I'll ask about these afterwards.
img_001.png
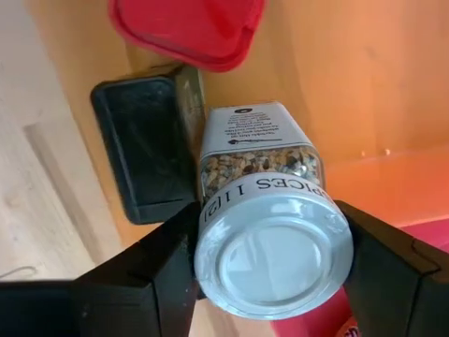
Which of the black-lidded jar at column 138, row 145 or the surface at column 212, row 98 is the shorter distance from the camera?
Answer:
The black-lidded jar at column 138, row 145
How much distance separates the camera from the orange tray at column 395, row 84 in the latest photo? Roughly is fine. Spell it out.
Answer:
One hundred eighty-five millimetres
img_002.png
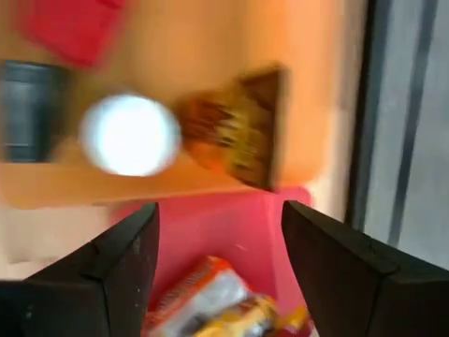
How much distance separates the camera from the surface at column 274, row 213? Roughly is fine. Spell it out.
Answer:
Three hundred forty-seven millimetres
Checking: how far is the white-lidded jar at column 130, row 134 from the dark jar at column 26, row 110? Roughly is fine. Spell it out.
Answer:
Sixty-two millimetres
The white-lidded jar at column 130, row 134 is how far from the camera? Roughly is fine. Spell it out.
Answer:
One hundred sixty-three millimetres
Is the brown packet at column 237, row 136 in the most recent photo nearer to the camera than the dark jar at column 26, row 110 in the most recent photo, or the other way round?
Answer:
The dark jar
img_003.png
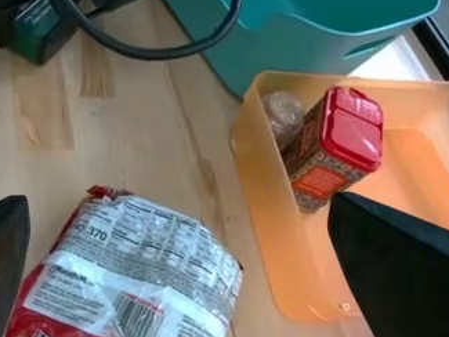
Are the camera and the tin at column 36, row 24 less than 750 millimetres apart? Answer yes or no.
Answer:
Yes
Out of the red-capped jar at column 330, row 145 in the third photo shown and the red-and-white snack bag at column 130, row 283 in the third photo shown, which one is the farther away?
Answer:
The red-capped jar
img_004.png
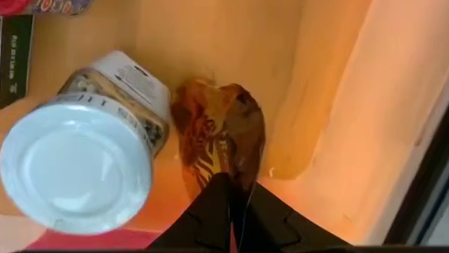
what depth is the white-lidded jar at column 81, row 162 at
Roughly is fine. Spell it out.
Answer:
Eighty-seven millimetres
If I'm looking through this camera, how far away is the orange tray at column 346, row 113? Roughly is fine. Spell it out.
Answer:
Two hundred eighteen millimetres
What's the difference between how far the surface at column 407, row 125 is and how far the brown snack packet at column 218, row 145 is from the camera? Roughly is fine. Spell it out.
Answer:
One hundred twenty-eight millimetres
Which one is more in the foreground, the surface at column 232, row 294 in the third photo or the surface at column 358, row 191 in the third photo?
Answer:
The surface at column 232, row 294 in the third photo
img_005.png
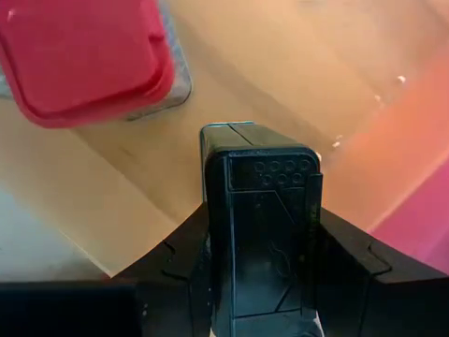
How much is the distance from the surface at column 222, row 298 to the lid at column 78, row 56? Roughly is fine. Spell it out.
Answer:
Seventy-nine millimetres
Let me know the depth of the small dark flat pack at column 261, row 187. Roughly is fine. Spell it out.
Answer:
Eighty-one millimetres
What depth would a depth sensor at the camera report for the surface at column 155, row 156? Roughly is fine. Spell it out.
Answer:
One hundred seventy-seven millimetres
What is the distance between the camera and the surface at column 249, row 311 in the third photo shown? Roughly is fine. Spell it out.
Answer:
Three hundred thirty-three millimetres
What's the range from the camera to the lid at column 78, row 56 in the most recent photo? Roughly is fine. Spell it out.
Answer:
Eighty-eight millimetres
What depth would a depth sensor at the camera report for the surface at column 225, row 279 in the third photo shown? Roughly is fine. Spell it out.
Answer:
Two hundred ninety millimetres
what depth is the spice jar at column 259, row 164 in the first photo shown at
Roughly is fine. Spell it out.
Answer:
One hundred one millimetres
